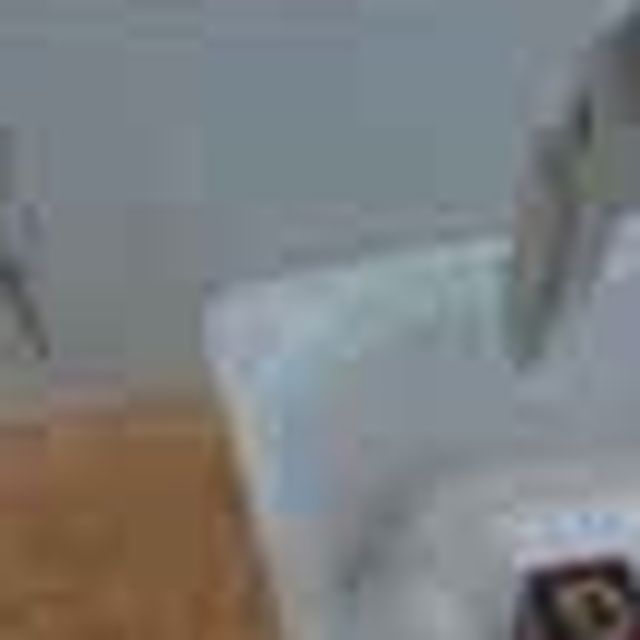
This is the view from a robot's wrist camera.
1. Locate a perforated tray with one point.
I don't see any perforated tray in this image.
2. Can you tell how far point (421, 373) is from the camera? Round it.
It's roughly 35 cm from the lens.
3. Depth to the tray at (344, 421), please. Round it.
About 34 cm.
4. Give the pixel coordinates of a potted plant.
I don't see the potted plant anywhere in the frame.
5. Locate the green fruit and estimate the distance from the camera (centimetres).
There isn't a green fruit in this view.
